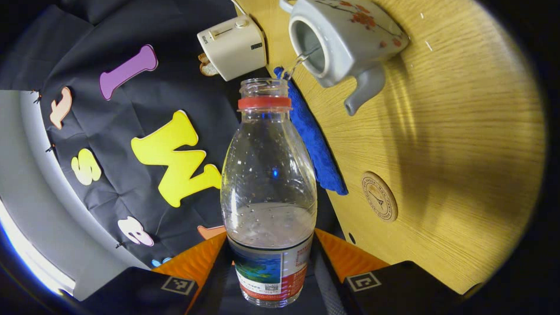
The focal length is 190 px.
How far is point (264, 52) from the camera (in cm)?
40.2
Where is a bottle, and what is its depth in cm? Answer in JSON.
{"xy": [266, 172], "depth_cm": 9.0}
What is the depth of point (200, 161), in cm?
61.5
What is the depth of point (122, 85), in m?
0.529
